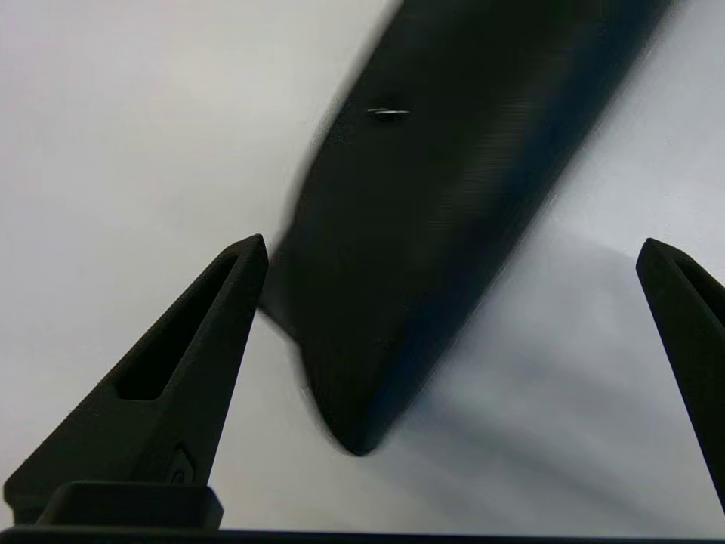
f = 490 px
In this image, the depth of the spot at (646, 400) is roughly 163 mm.
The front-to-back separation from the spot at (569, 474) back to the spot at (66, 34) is 101 mm.
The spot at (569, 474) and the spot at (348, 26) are 203 mm apart.
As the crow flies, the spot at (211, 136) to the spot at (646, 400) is 213 mm.
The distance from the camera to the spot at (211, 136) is 233 mm.
